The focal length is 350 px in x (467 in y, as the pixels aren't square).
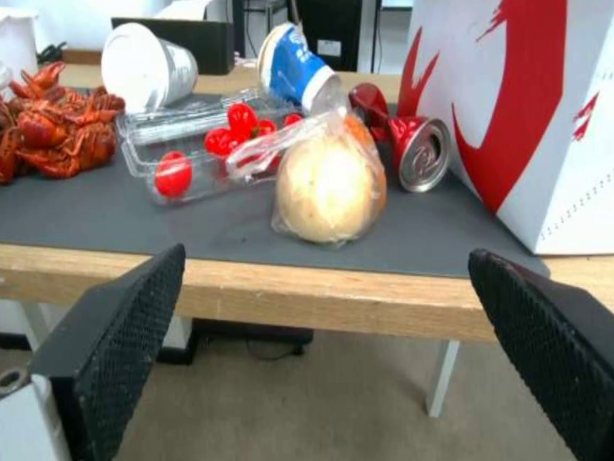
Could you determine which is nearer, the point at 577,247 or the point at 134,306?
the point at 134,306

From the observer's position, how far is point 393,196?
0.32 metres

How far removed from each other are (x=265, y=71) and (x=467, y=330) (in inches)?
15.33

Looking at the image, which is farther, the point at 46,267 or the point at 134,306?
the point at 46,267

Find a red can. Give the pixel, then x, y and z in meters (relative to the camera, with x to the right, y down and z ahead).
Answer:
(413,141), at (0.092, -0.058, 0.303)

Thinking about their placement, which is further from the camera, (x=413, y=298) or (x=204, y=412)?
(x=204, y=412)

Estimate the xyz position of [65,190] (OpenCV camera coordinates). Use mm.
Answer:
(-219, -27, 304)

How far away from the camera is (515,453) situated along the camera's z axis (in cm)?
98.7

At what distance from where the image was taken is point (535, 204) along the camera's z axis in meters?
0.25

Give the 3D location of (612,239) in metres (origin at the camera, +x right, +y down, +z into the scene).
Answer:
(0.220, 0.005, 0.254)

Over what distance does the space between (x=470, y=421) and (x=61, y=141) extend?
3.761 ft

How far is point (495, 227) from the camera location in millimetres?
282

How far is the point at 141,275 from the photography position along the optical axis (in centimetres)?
9.2

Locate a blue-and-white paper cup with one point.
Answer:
(295, 64)

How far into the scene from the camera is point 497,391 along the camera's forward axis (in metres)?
1.14

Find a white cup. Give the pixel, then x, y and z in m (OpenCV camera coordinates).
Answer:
(143, 63), at (-0.204, -0.157, 0.427)

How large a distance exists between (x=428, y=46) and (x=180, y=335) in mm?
1011

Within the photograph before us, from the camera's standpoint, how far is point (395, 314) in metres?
0.22

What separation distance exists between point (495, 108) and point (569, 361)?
0.791 ft

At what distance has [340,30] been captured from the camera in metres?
2.57

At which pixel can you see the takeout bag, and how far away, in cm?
(545, 105), 23.8 cm
